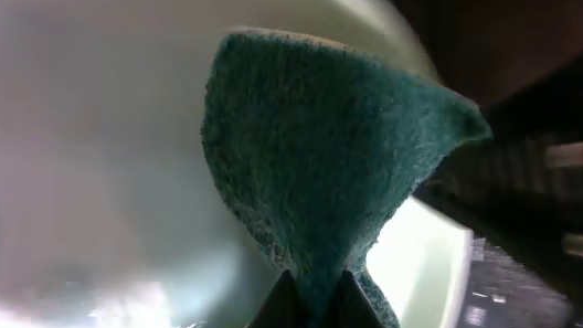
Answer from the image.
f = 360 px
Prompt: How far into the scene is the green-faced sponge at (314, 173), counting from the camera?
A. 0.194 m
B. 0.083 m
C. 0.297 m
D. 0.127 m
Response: B

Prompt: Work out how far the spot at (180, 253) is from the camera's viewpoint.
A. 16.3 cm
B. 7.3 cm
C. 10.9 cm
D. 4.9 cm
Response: C

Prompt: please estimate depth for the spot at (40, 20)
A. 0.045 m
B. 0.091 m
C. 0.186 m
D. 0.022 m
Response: B

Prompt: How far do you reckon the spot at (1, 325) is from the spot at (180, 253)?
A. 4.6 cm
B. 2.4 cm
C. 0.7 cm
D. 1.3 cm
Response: A

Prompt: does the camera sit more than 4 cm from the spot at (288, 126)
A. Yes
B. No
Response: A

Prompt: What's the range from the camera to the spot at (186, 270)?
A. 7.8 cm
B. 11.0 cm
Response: B

